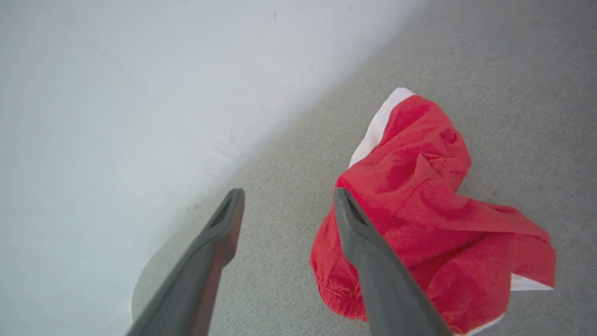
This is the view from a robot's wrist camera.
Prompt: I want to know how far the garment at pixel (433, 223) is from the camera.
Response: About 19.0 cm

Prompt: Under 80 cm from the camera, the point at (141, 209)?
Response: Yes

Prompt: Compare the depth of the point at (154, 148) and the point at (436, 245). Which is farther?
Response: The point at (154, 148)

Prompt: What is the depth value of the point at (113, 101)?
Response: About 34.1 cm

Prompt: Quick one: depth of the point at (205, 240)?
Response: About 7.6 cm

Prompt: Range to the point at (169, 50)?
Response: About 33.8 cm

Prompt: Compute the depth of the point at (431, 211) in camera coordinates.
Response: About 19.6 cm

